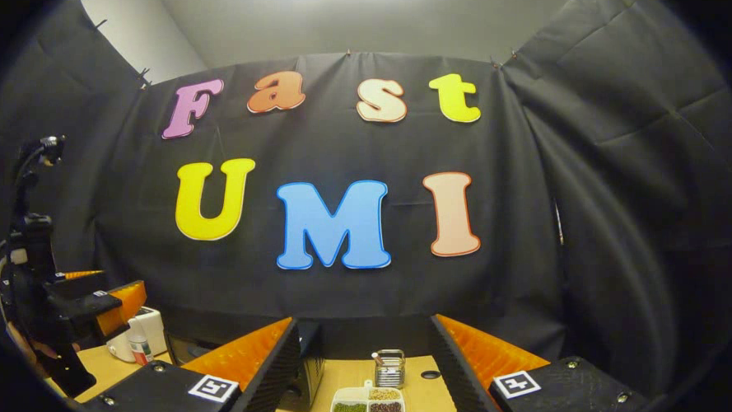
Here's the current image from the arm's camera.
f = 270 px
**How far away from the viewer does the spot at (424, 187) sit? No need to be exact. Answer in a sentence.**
The distance from the camera to the spot at (424, 187) is 85 centimetres.

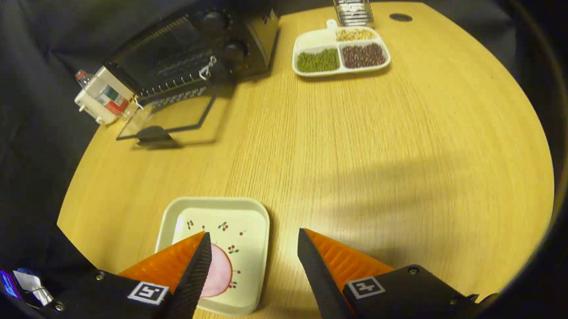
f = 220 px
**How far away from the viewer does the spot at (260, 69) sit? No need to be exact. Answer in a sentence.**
The distance from the camera to the spot at (260, 69) is 31 centimetres.

